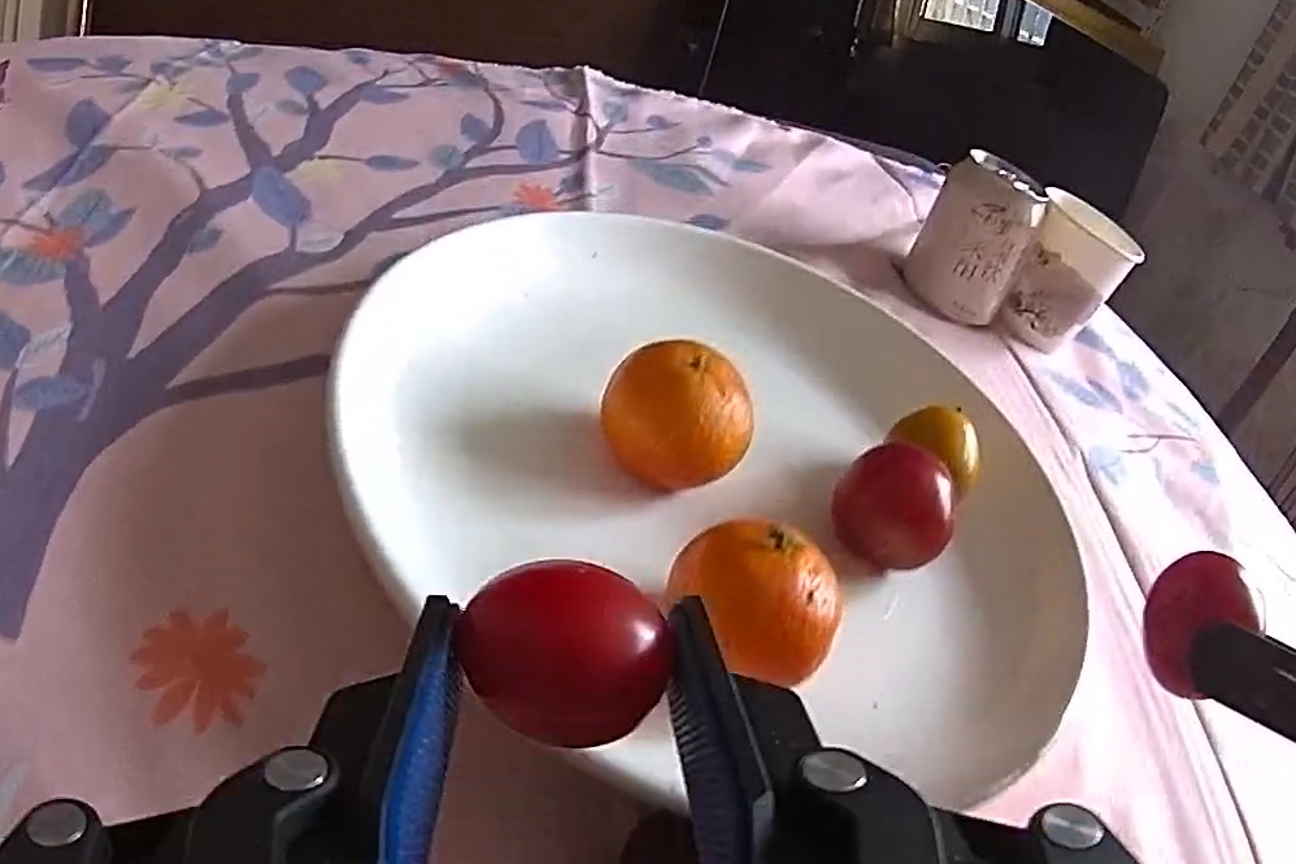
<question>If the image's left-right axis were kept as is, which side of the orange-yellow fruit located at <762, 581> would the small red tomato located at <560, 646> be on: right or left?</question>
<answer>left</answer>
<question>Coming at the orange-yellow fruit located at <762, 581> from the same side as the small red tomato located at <560, 646>: is that the left or right in the camera image?</question>
<answer>left</answer>
<question>With view-space z negative in front of the camera, would the small red tomato located at <560, 646> or the orange-yellow fruit located at <762, 581> have a z of greater magnitude? Answer the small red tomato located at <560, 646> or the orange-yellow fruit located at <762, 581>.</question>
<answer>the orange-yellow fruit</answer>
